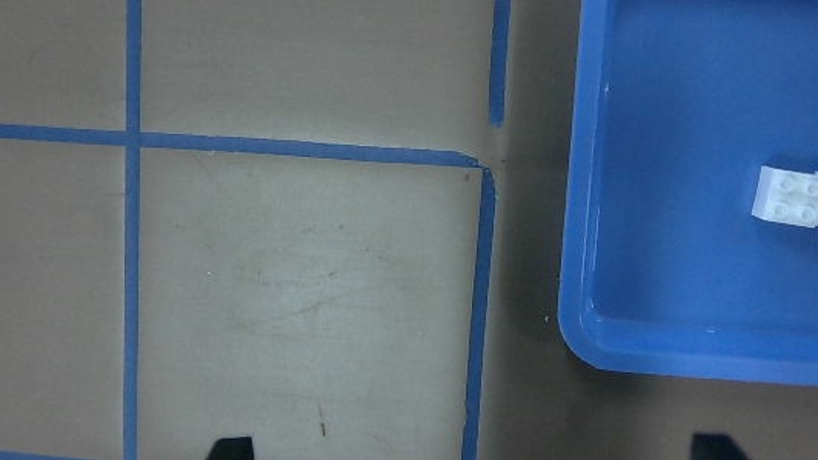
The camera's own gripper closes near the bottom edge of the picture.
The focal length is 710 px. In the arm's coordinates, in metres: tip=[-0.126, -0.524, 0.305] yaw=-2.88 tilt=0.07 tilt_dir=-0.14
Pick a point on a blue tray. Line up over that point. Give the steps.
Blue tray: pixel (740, 53)
Spot straight below the gripper: (473, 232)
Offset right in the image ≈ 0.168 m
Offset up in the image ≈ 0.111 m
Image right, in the arm's axes = (cos(yaw), sin(yaw)) = (cos(-2.88), sin(-2.88)) = (-0.966, -0.259)
Image up, in the arm's axes = (-sin(yaw), cos(yaw)) = (0.259, -0.966)
Move = offset right × image right + offset up × image up = 0.168 × (-0.966, -0.259) + 0.111 × (0.259, -0.966) = (-0.134, -0.151) m
New position = tip + move = (-0.126, -0.524) + (-0.134, -0.151) = (-0.260, -0.675) m
Distance to move = √((-0.134)² + (-0.151)²) = 0.202 m
Lined up already (within 0.02 m)? 0.202 ≥ 0.02, so no
